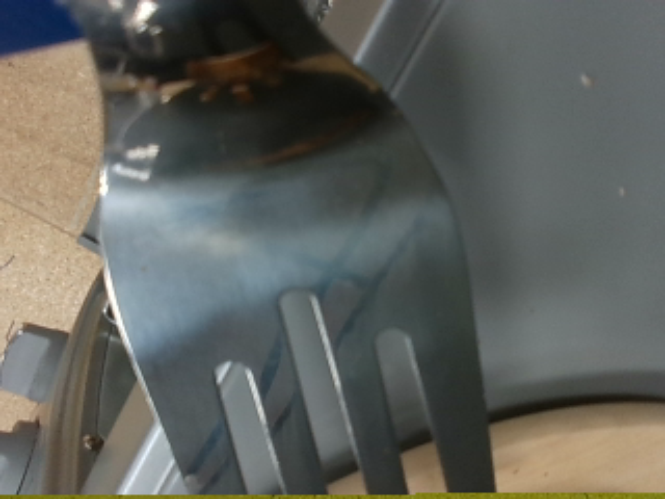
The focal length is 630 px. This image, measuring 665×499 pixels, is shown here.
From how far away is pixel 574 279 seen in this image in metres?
0.142

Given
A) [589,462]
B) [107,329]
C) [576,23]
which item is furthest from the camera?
[107,329]

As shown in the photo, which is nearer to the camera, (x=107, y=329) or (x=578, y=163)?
(x=578, y=163)

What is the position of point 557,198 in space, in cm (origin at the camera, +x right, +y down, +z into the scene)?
(4.5, -1.0, 13.4)

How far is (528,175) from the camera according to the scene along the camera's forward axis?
0.431 feet

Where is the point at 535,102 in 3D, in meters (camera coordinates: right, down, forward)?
(0.038, -0.028, 0.125)

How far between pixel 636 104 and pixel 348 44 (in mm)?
58

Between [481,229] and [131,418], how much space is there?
10.5cm

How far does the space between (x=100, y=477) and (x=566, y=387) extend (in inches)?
5.02

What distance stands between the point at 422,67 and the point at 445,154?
1.8cm

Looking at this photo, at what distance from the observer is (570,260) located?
0.140 m

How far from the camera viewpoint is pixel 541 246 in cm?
13.8

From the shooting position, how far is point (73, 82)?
355mm

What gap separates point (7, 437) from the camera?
0.239m

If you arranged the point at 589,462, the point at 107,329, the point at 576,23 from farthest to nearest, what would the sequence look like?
the point at 107,329 → the point at 589,462 → the point at 576,23

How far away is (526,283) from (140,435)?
0.336 feet

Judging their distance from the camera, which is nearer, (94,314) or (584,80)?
(584,80)

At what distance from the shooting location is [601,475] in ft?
0.468

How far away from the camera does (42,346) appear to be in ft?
0.945

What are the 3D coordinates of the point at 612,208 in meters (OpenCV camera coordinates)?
(0.057, -0.008, 0.135)

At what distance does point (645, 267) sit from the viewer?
5.57 inches

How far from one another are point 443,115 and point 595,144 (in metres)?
0.032

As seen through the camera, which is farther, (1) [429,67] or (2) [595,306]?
(2) [595,306]
